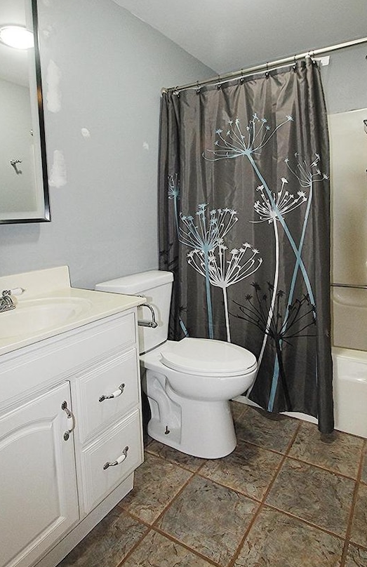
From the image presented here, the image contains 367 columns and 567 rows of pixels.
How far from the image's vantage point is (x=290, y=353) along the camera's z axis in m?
2.00

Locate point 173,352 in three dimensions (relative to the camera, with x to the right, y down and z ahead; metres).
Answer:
(-0.05, 0.35, 1.84)

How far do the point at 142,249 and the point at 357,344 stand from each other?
1.61 m

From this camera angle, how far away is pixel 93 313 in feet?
4.08

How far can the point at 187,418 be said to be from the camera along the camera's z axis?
182 centimetres

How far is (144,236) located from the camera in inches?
84.8

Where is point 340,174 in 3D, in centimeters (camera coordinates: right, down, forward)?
(108, -75, 243)

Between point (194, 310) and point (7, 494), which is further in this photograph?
point (194, 310)

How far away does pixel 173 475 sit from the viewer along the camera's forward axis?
67.1 inches

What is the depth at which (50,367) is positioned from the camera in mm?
1092

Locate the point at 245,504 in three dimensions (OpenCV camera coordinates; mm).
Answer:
(253, 894, 1524)

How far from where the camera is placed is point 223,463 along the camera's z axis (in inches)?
69.6

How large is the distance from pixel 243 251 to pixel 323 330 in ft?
1.95

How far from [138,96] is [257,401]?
1.90 metres

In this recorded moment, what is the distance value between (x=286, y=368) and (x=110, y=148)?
1532mm

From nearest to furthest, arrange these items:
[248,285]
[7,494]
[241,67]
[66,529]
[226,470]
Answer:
1. [7,494]
2. [66,529]
3. [226,470]
4. [248,285]
5. [241,67]

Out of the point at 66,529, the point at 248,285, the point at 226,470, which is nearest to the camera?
the point at 66,529

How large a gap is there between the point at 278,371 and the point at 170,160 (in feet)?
4.58

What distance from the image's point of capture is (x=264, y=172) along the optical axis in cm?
192

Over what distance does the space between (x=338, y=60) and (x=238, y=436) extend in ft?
8.25

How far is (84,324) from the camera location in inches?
46.4

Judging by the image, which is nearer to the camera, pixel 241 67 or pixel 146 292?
pixel 146 292

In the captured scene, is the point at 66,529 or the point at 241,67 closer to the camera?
the point at 66,529
